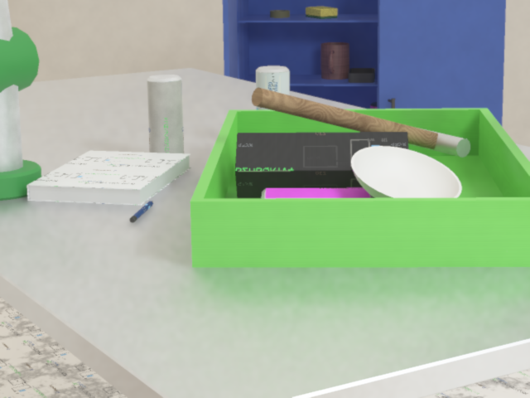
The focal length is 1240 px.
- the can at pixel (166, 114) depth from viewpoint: 188 centimeters
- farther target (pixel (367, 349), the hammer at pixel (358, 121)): the hammer at pixel (358, 121)
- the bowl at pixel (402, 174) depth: 153 centimeters
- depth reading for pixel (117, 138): 213 centimeters
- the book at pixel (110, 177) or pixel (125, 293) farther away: the book at pixel (110, 177)
